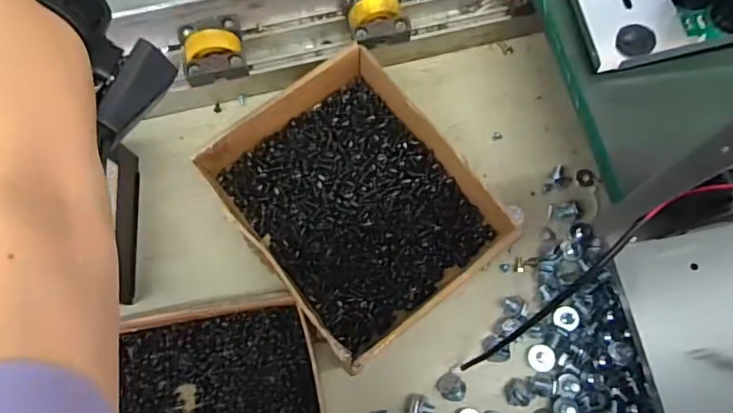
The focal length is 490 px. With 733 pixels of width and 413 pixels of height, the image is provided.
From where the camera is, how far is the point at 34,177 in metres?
0.196

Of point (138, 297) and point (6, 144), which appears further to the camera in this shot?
point (138, 297)

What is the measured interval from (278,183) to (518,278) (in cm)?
22.6

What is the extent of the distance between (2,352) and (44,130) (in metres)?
0.094

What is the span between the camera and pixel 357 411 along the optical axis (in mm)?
395

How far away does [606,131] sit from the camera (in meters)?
0.369

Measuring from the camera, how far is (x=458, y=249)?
424 millimetres

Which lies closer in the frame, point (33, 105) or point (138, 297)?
point (33, 105)

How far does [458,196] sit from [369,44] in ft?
0.515

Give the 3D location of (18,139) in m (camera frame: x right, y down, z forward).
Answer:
(-0.139, -0.027, 0.195)

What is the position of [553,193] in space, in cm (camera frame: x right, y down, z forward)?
(17.2, -1.2, 44.7)

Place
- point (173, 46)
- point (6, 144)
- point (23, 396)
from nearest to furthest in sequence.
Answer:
1. point (23, 396)
2. point (6, 144)
3. point (173, 46)

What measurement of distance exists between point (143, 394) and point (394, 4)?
38.1 centimetres

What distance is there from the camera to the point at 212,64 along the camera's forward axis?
419 mm

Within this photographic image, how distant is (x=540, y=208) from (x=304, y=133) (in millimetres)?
226

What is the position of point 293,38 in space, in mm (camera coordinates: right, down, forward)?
(-70, -160, 464)

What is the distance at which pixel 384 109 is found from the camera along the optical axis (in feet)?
1.489

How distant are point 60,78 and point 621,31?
0.379 metres

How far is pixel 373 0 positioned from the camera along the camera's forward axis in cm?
41.8

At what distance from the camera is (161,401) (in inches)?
15.17

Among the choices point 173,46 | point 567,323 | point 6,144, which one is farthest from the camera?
point 173,46

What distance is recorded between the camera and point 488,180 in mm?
449

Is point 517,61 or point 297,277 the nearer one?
point 297,277
